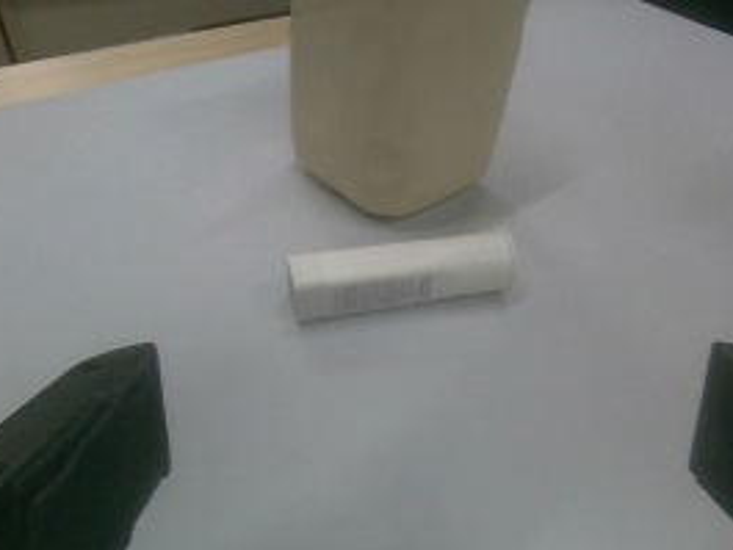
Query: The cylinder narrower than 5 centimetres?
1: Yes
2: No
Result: 1
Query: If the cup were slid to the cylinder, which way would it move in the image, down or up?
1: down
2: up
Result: 1
